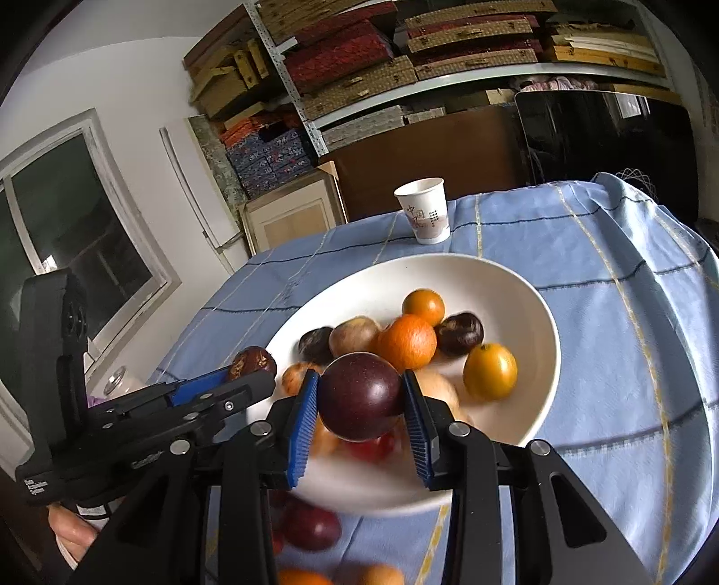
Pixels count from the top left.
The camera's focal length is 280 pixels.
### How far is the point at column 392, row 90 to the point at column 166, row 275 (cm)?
140.3 cm.

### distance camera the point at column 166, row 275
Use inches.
46.7 in.

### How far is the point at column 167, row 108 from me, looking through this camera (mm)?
977 mm.

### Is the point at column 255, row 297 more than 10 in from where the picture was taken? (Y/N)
Y.

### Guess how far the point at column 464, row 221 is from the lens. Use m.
0.394 m.

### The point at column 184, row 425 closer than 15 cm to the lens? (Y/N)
Y.

